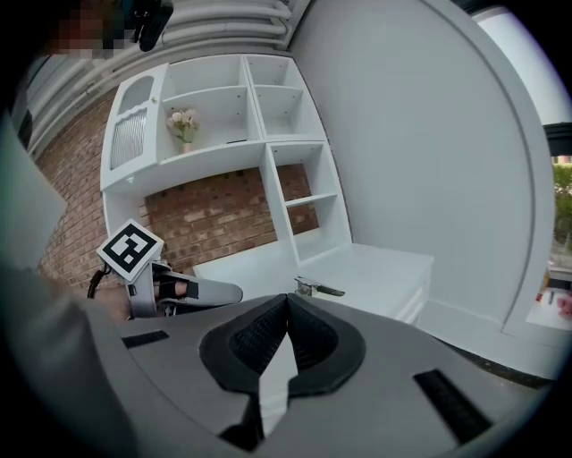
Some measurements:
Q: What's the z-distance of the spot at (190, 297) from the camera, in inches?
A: 5.0 in
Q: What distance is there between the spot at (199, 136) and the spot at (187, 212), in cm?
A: 43.2 cm
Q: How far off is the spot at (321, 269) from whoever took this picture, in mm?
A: 453 mm
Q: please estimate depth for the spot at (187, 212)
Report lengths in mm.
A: 650 mm
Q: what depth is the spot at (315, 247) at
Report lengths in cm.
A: 67.8 cm
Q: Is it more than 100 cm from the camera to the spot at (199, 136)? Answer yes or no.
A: no
